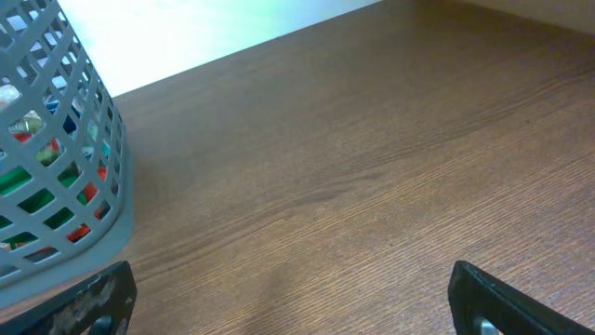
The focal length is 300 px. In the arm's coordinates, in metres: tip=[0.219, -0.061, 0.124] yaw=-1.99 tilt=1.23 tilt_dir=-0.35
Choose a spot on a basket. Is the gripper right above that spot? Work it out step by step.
Basket: at (65, 154)
Where the gripper would land: below the picture
Error right in the picture ≈ -0.180 m
Error up in the picture ≈ 0.121 m
Picture right, in the arm's axes = (cos(yaw), sin(yaw)) = (cos(-1.99), sin(-1.99)) = (-0.407, -0.913)
Picture up, in the arm's axes = (-sin(yaw), cos(yaw)) = (0.913, -0.407)
Move = error right · picture right + error up · picture up = -0.180 · (-0.407, -0.913) + 0.121 · (0.913, -0.407) = (0.184, 0.115) m
Goal = tip + move = (0.219, -0.061) + (0.184, 0.115) = (0.403, 0.054) m
Length of the move = √(0.184² + 0.115²) = 0.217 m
Lined up (within 0.02 m)? 0.217 ≥ 0.02, so no
